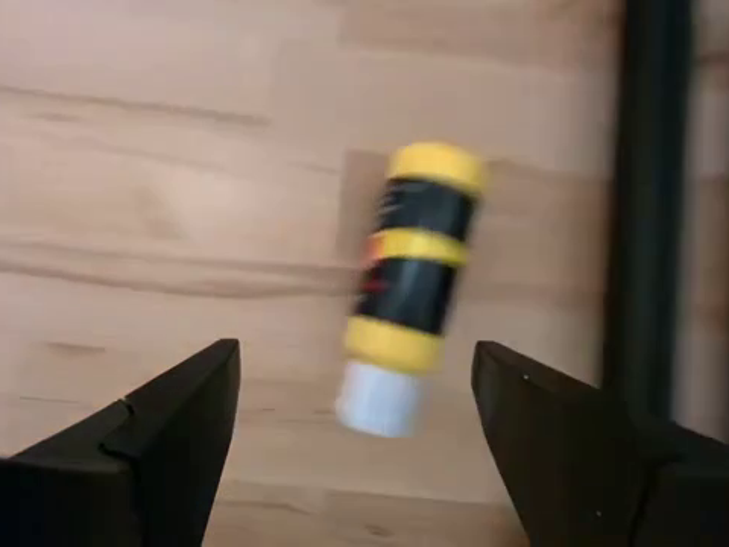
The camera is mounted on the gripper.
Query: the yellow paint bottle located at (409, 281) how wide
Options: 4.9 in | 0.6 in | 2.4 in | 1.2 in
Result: 1.2 in
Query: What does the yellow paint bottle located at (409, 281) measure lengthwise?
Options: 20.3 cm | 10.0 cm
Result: 10.0 cm
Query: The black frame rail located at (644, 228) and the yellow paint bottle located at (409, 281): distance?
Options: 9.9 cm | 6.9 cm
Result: 9.9 cm
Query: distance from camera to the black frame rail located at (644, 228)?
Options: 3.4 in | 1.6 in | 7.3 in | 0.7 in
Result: 7.3 in
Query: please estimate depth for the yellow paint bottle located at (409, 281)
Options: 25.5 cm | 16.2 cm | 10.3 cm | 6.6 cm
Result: 16.2 cm
